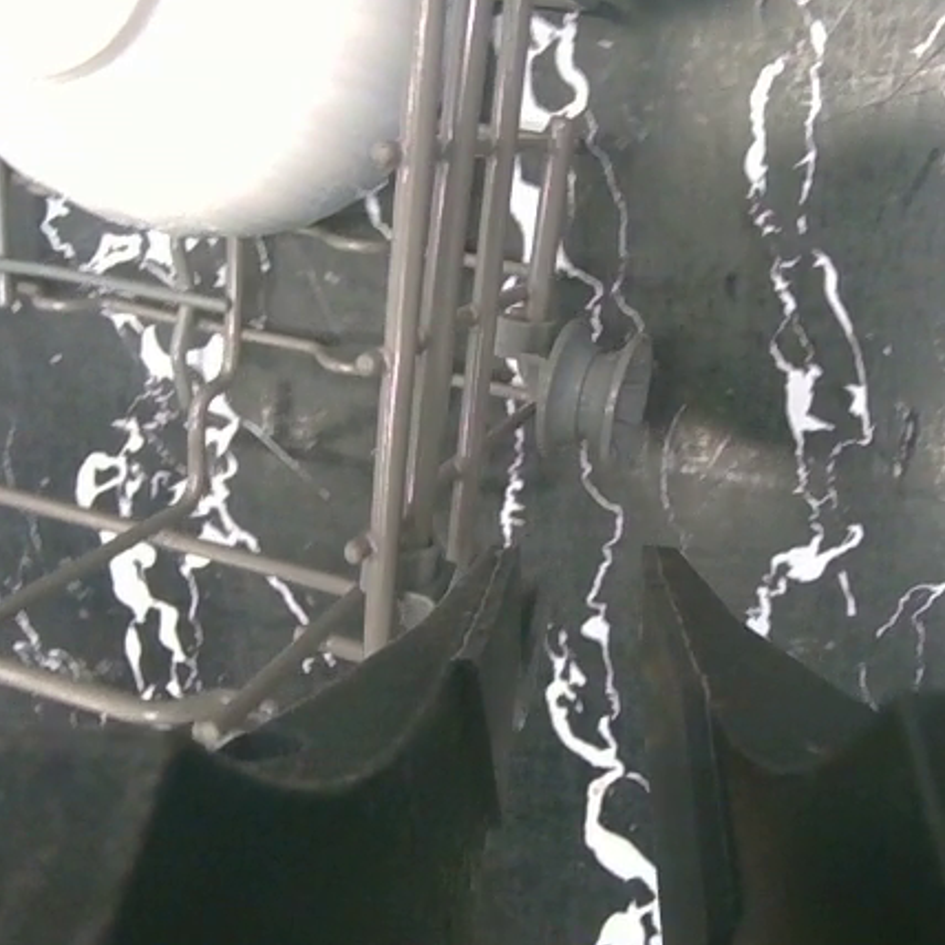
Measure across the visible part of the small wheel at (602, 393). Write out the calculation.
Real size ≈ 2.4 cm
Endpoints: (541, 380), (645, 403)
Size in the image = √((645 − 541)² + (403 − 380)²) = 107 px
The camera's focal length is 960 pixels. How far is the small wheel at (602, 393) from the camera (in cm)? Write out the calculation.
Depth = focal length × real size ÷ size in the image = 960 × 2.4 ÷ 107 = 21.5 cm
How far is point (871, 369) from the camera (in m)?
0.21
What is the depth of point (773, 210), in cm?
20.6
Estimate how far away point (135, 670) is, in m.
0.29
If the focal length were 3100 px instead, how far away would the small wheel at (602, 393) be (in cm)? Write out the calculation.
Depth = focal length × real size ÷ size in the image = 3100 × 2.4 ÷ 107 = 69.5 cm
